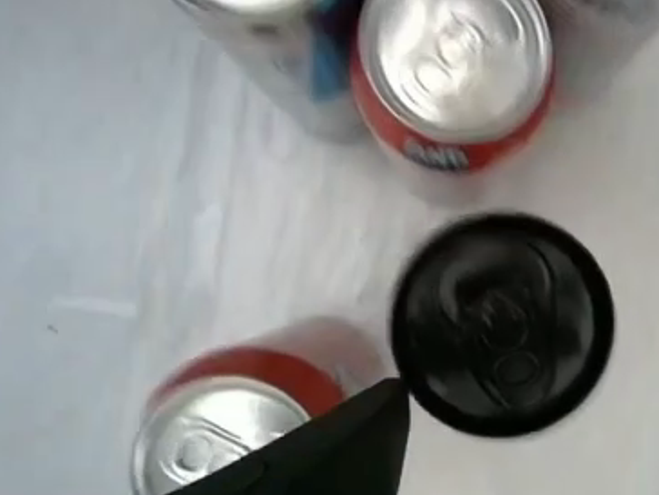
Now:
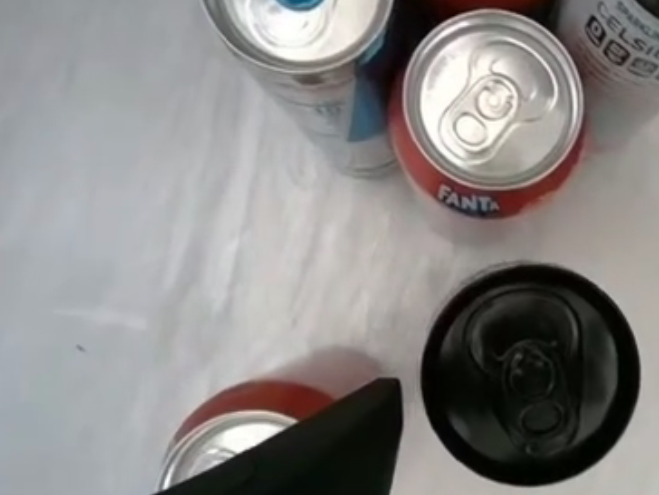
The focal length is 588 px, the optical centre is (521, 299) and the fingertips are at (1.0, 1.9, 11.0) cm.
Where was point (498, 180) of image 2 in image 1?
[466, 132]
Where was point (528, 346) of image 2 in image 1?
[498, 295]
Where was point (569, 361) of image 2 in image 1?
[541, 309]
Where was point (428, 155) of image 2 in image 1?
[391, 107]
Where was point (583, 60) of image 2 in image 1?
[550, 1]
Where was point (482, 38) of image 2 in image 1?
out of view
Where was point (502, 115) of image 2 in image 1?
[465, 62]
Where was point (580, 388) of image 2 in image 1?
[555, 338]
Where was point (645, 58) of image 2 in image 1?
out of view
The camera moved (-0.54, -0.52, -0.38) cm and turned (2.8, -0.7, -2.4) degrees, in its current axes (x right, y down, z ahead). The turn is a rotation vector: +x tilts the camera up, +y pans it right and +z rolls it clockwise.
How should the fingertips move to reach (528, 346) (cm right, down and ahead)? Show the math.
Same point in image 1: (498, 295)
Lens distortion: small
Without the rotation = (498, 295) rotated by (-2.8, 0.7, 2.4) degrees = (505, 323)
Shift in x = 505 - 528 = -23 px
Pixels from centre = 505 - 521 = -16 px
Depth = (focal length * move right - pixels from centre * move ahead) / shift = (588 * (-0.54) - (-16) * (-0.38)) / (-23) = (-317.52 - 6.08) / (-23) = -323.6 / (-23) = 14.1 cm
Right of the camera = (x - centre x) * depth / focal length = (528 - 521) * 14.1 / 588 = 0.2 cm
Down from the camera = (y - centre y) * depth / focal length = (346 - 299) * 14.1 / 588 = 1.1 cm
From the fingertips = (right, down, depth) - fingertips = (0.2, 1.1, 14.1) - (1.0, 1.9, 11.0) = (-0.8, -0.8, 3.1) cm
Between the fingers? no
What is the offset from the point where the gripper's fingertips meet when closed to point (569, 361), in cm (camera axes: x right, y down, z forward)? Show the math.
Same point in image 1: (541, 309)
Lens distortion: small
Without the rotation = (541, 309) rotated by (-2.8, 0.7, 2.4) degrees = (547, 339)
Shift in x = 547 - 569 = -22 px
Pixels from centre = 547 - 521 = 26 px
Depth = (focal length * move right - pixels from centre * move ahead) / shift = (588 * (-0.54) - 26 * (-0.38)) / (-22) = (-317.52 - (-9.88)) / (-22) = -307.64 / (-22) = 14.0 cm
Right of the camera = (x - centre x) * depth / focal length = (569 - 521) * 14.0 / 588 = 1.1 cm
Down from the camera = (y - centre y) * depth / focal length = (361 - 299) * 14.0 / 588 = 1.5 cm
From the fingertips = (right, down, depth) - fingertips = (1.1, 1.5, 14.0) - (1.0, 1.9, 11.0) = (0.1, -0.4, 3.0) cm
Between the fingers? no
